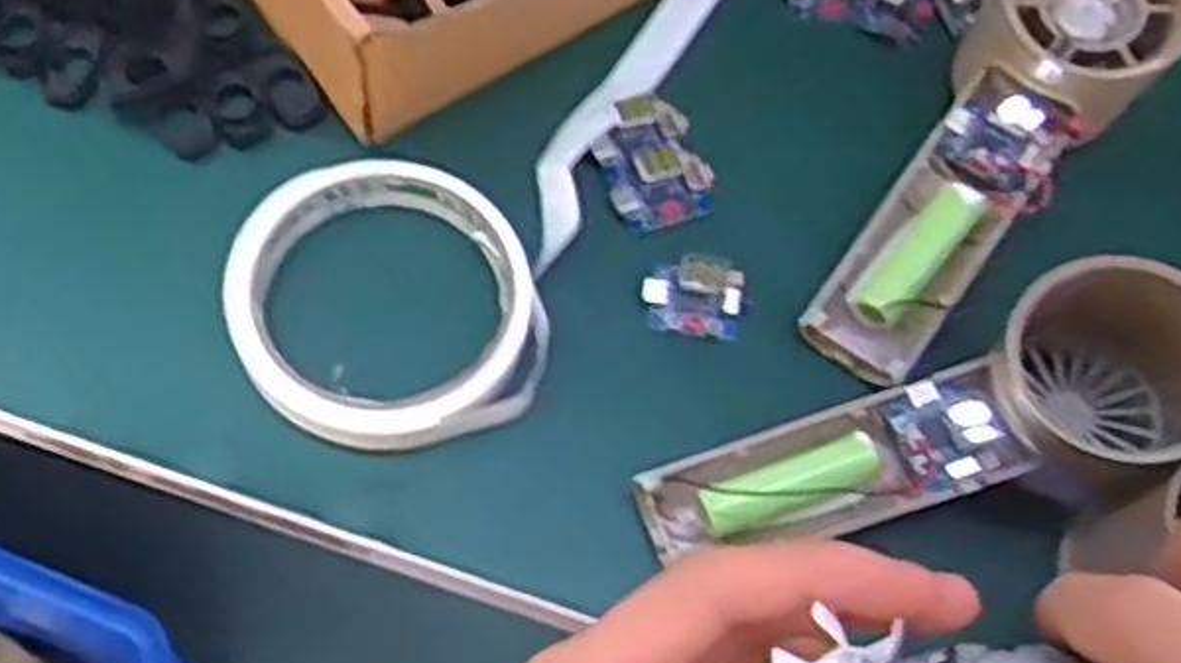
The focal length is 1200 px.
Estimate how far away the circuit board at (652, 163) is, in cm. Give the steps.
Opposite edges: (624, 101), (677, 226)
Real size: about 4.6 cm
Apparent size = sqrt((677 - 624)^2 + (226 - 101)^2) = 136 px
Distance = focal length * real size / apparent size = 1200 * 4.6 / 136 = 40.6 cm
